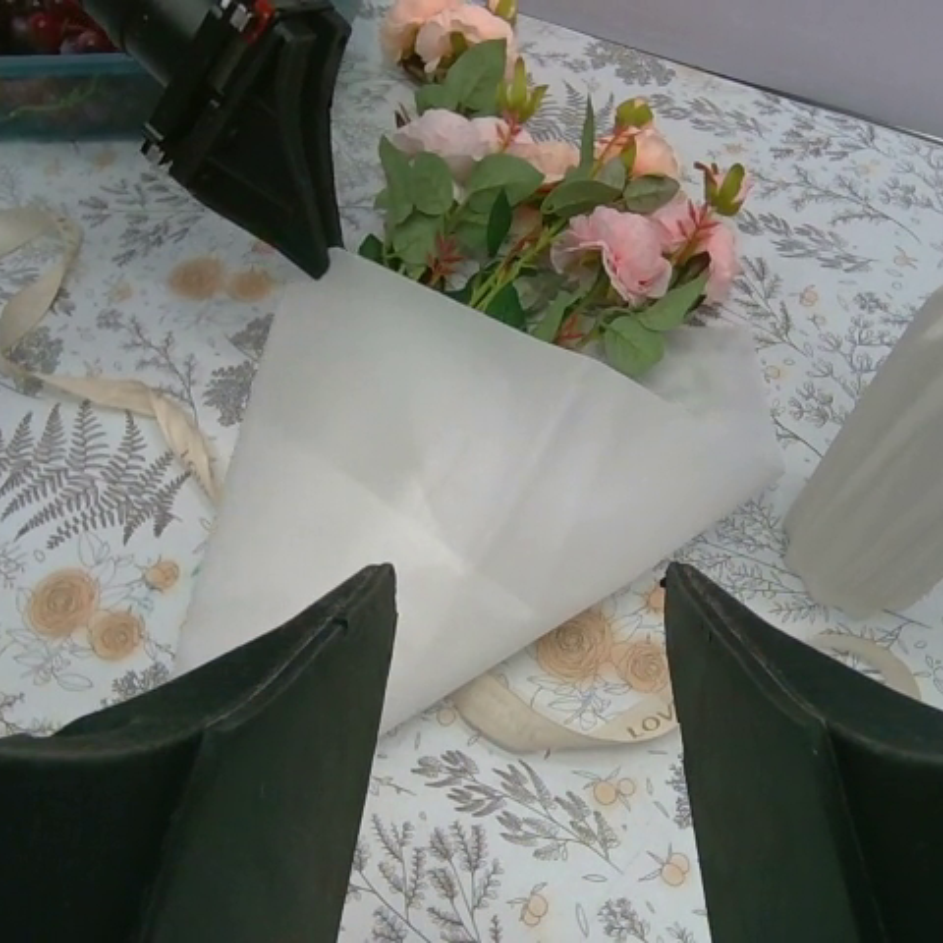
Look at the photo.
[request] Would it be incorrect to say the vase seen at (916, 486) sits farther from the lens than the pink rose seen at (623, 240)?
A: yes
B: no
[reply] A
[request] Which way would a fan aimed from the pink rose seen at (623, 240) at the vase push the air, right or left as seen by the camera?
A: left
B: right
[reply] B
[request] For someone standing opposite the camera and facing it, is the pink rose seen at (623, 240) to their left or right of the vase?
A: left
B: right
[reply] B
[request] Which direction should the pink rose seen at (623, 240) be pushed, away from the camera or toward the camera, so it ends up the same distance from the lens as the vase?
A: away from the camera
B: toward the camera
[reply] B
[request] Suppose the photo is turned upside down. Does the pink rose seen at (623, 240) end up nearer the top than the vase?
A: yes
B: no
[reply] B
[request] Compared with the pink rose seen at (623, 240), does the vase have more room between it and the photo's bottom edge?
A: yes
B: no
[reply] B
